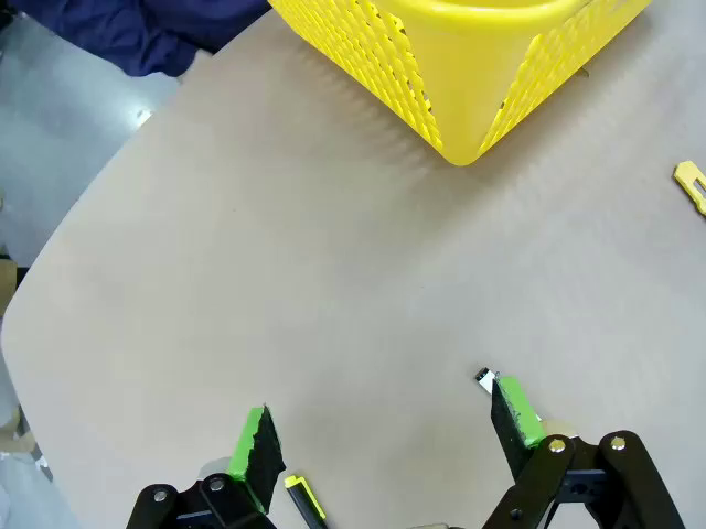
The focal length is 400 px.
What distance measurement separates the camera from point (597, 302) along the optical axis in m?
0.221

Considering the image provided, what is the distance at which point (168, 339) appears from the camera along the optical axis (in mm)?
276

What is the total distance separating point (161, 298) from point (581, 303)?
0.297 meters

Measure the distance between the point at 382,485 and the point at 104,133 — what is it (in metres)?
1.857

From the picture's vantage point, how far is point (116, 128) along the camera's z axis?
4.863 feet

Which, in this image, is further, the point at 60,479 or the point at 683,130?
the point at 60,479

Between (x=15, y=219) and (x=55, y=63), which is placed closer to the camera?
(x=15, y=219)

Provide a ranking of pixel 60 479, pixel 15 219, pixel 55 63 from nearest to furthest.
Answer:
pixel 60 479, pixel 15 219, pixel 55 63

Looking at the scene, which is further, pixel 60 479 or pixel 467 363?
pixel 60 479

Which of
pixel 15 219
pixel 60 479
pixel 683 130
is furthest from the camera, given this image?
pixel 15 219

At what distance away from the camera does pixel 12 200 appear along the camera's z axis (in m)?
1.598

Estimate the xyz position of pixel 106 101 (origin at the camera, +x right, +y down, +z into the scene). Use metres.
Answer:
(-1.162, -0.787, 1.531)

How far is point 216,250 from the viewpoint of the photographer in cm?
27.8

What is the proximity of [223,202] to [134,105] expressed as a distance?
1.626 metres

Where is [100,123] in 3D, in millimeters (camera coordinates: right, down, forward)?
(-1160, -667, 1513)

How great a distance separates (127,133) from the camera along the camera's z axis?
57.57 inches

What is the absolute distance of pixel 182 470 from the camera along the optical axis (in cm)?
25.9

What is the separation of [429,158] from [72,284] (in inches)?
12.82

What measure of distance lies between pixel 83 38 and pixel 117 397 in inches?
14.64

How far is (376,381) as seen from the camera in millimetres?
243

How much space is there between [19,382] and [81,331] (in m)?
0.135

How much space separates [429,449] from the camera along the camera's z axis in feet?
0.753

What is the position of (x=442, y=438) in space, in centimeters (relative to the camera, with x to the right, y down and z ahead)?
(5.7, 10.6, 22.9)
